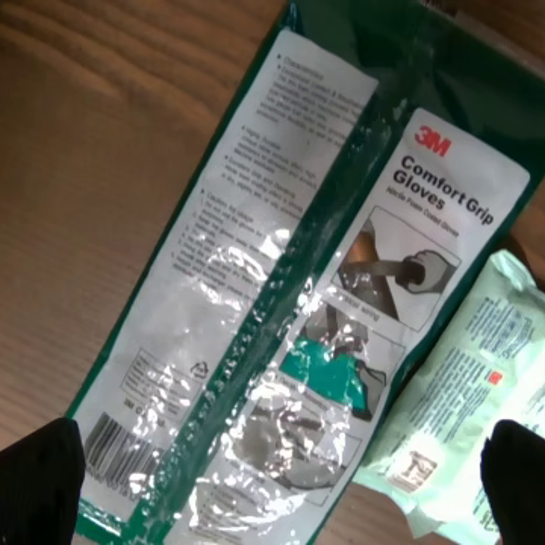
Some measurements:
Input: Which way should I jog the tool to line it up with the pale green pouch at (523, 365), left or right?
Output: right
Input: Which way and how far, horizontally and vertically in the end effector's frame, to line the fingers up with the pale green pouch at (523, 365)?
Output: right 0.107 metres, down 0.058 metres
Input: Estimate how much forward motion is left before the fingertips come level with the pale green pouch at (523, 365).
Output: 0.103 metres
